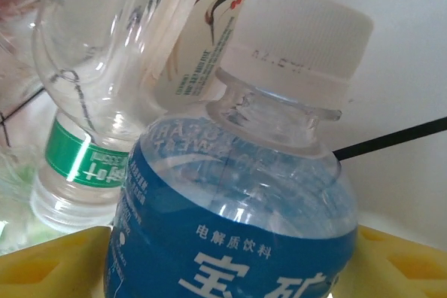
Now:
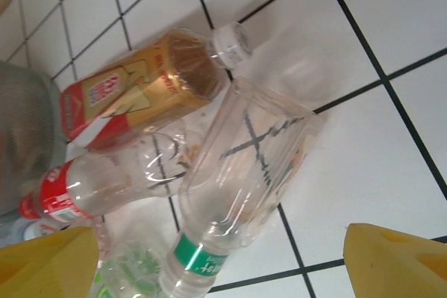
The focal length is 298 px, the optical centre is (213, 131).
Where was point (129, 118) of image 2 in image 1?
out of view
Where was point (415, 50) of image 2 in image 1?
out of view
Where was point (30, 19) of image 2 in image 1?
out of view
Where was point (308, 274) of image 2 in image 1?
hidden
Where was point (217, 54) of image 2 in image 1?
out of view
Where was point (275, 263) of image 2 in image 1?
hidden
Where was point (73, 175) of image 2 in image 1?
out of view
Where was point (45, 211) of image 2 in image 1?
out of view
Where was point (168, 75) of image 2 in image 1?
out of view
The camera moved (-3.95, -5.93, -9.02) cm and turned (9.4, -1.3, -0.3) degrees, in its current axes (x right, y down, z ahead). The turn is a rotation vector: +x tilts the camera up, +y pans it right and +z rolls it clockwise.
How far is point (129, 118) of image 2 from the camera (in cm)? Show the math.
Match in image 1: out of view, so can't triangulate
Depth by eye ≈ 24.0 cm
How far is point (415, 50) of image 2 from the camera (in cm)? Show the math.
Match in image 1: out of view, so can't triangulate
Depth by eye ≈ 18.4 cm
